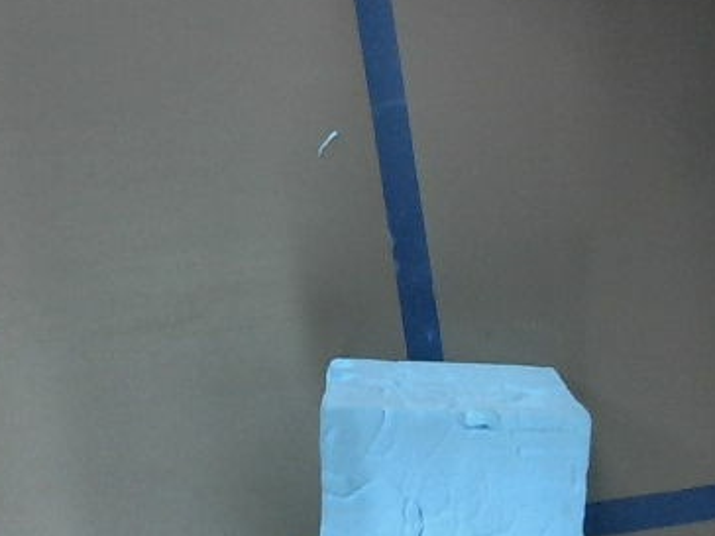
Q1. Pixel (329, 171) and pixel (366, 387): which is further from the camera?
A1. pixel (329, 171)

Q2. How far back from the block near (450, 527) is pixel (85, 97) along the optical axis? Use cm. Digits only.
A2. 5.5

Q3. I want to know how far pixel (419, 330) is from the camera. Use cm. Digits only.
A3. 24.8

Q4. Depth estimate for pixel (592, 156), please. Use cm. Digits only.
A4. 24.3

